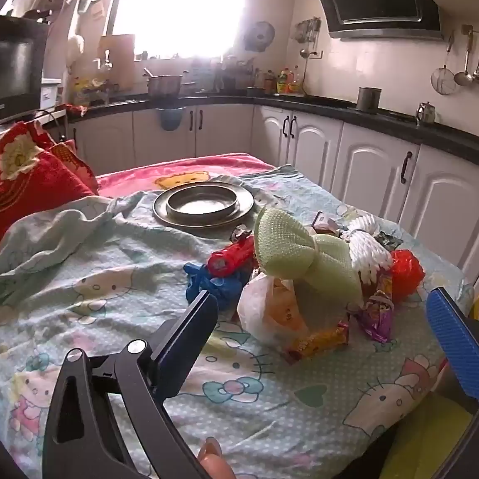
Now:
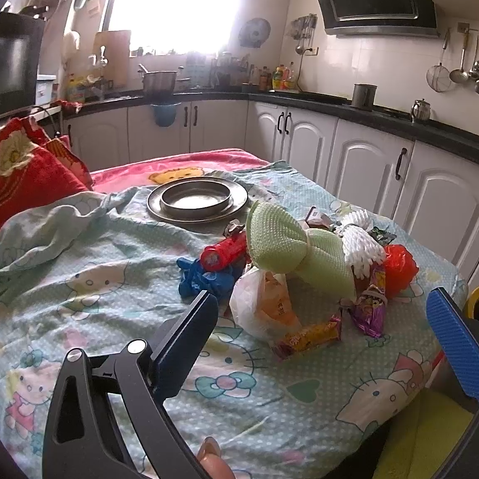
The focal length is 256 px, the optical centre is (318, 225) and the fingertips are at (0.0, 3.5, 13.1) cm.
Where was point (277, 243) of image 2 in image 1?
[285, 249]
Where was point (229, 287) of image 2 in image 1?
[236, 293]
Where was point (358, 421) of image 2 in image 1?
[364, 425]
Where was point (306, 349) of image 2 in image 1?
[313, 354]
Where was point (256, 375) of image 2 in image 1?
[264, 380]
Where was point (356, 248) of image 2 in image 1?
[363, 253]
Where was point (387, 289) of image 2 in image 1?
[394, 294]
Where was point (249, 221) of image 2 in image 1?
[257, 227]
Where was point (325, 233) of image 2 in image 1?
[332, 239]
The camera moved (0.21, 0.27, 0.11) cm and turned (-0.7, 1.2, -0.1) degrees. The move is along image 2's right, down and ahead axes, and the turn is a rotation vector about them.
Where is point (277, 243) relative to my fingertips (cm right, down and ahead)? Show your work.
In image 1: (285, 249)
Lens distortion: small
With the camera's turn undone = (285, 249) rotated by (0.7, -1.2, 0.1) degrees = (280, 246)
Disparity in x = 280 - 277 = 3 px, too small to triangulate
Depth ~ 22.4 cm
Right of the camera = (x - centre x) * depth / focal length = (277 - 318) * 22.4 / 256 = -3.6 cm
Down from the camera = (y - centre y) * depth / focal length = (243 - 225) * 22.4 / 256 = 1.6 cm
Offset = (right, down, depth) - fingertips = (-3.6, 1.6, 22.4) - (0.0, 3.5, 13.1) = (-3.6, -1.9, 9.3) cm
Is that point where the fingertips would close? no
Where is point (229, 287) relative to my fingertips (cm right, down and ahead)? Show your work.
In image 1: (236, 293)
Lens distortion: small
With the camera's turn undone = (236, 293) rotated by (0.7, -1.2, 0.1) degrees = (230, 290)
Disparity in y = 290 - 287 = 3 px, too small to triangulate
Depth ~ 26.3 cm
Right of the camera ~ -9.8 cm
Down from the camera ~ 6.9 cm
Offset = (right, down, depth) - fingertips = (-9.8, 6.9, 26.3) - (0.0, 3.5, 13.1) = (-9.8, 3.4, 13.2) cm
Is that point where the fingertips would close? no
